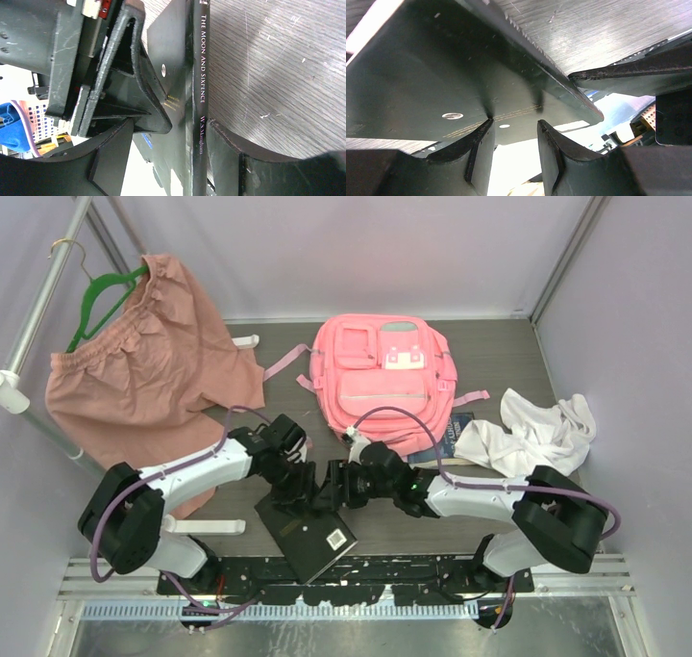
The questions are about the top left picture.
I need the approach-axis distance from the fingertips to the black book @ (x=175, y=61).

Around 4.9 cm forward.

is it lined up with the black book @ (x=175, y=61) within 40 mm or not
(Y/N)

Y

